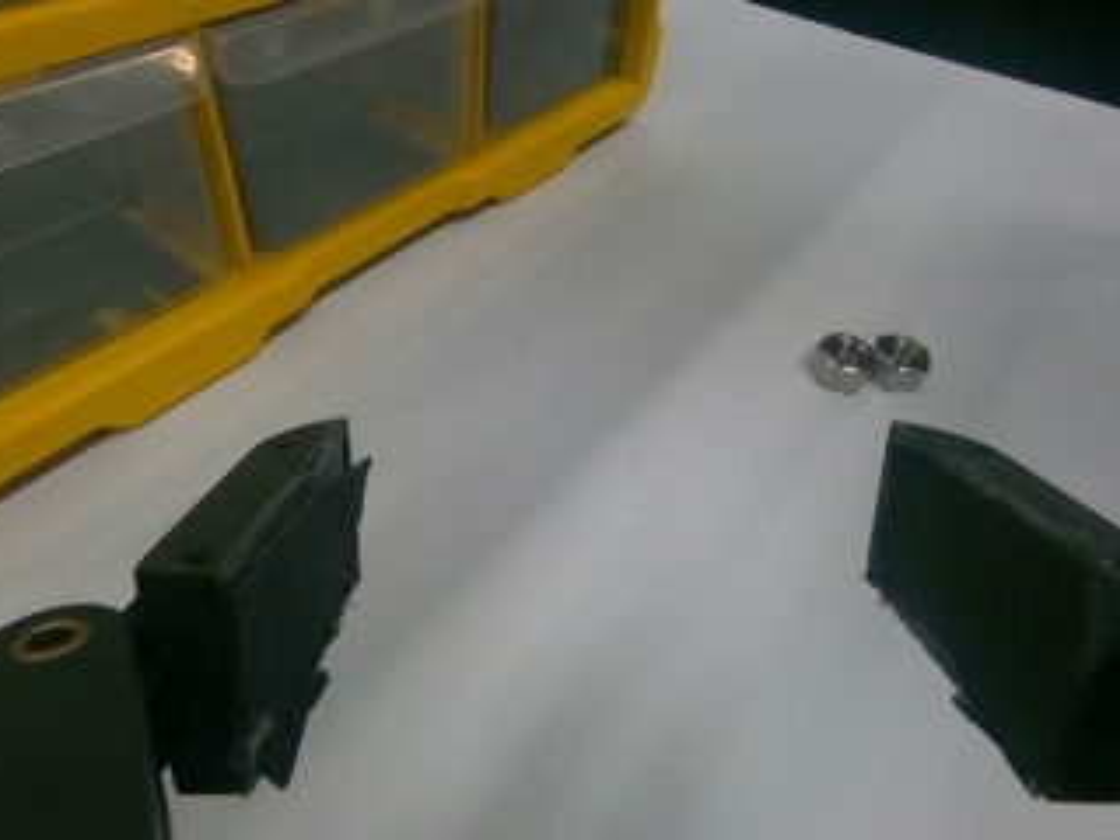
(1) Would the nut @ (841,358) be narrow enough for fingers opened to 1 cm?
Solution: No
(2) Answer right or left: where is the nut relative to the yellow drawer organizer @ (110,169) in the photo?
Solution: Right
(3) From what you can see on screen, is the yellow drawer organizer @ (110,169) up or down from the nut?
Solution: Up
